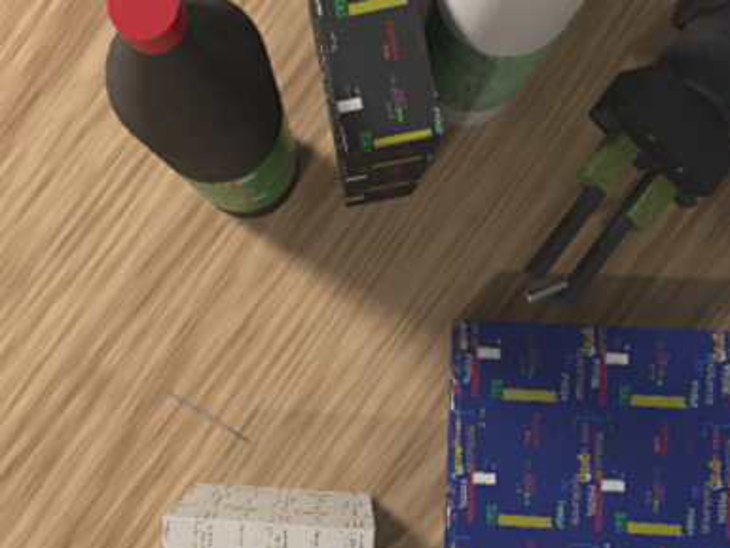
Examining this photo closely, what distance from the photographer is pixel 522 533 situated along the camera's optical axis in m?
0.53

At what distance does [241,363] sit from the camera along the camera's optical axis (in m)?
0.58

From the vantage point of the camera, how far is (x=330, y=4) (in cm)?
40.3

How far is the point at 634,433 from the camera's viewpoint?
532 millimetres

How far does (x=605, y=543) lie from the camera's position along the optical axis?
526 millimetres

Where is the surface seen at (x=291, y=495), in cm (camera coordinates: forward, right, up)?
(55.3, -6.1, -18.1)

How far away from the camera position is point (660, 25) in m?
0.61

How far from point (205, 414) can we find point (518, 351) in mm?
263

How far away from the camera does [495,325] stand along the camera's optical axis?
0.54m

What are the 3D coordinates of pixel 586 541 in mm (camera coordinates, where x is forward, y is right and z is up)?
(526, 165, -200)

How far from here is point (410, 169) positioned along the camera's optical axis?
19.04 inches

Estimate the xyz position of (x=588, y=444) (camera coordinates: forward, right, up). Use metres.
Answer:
(0.531, 0.167, -0.129)

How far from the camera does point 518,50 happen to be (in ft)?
1.43
